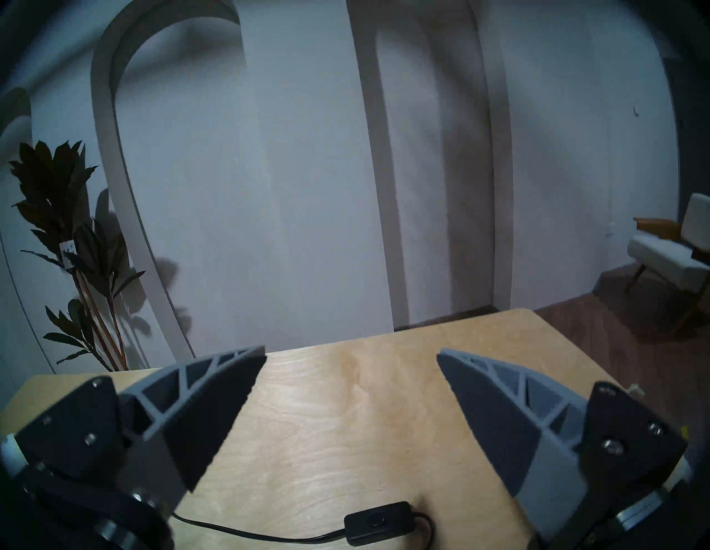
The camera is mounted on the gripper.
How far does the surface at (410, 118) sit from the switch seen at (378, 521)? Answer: Approximately 1.69 meters.
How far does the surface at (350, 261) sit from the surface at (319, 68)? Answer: Approximately 0.94 meters.
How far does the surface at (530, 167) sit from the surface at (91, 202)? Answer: Approximately 2.37 meters.
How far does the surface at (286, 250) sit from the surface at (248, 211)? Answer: Approximately 0.31 meters.
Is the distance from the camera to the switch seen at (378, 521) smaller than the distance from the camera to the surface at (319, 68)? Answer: Yep.
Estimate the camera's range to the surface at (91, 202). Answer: Approximately 1.12 meters.
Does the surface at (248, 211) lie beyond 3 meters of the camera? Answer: Nope.
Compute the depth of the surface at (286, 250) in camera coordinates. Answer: Approximately 1.39 meters.
